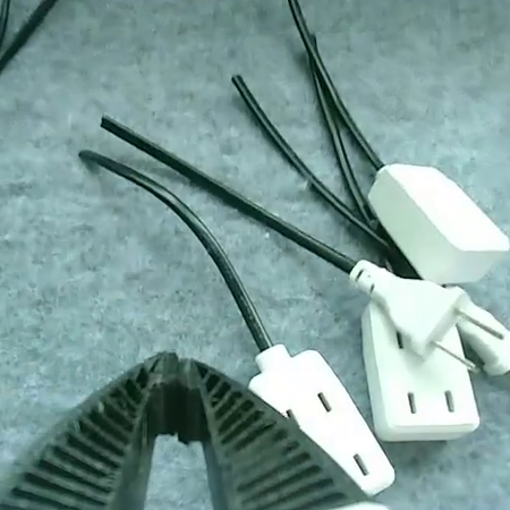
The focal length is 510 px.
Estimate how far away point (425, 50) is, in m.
0.253
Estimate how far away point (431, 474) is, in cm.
18.1
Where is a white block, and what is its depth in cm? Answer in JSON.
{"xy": [436, 222], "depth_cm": 18.2}
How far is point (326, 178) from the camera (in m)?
0.229
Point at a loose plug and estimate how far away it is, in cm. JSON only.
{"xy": [417, 304], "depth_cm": 17.1}
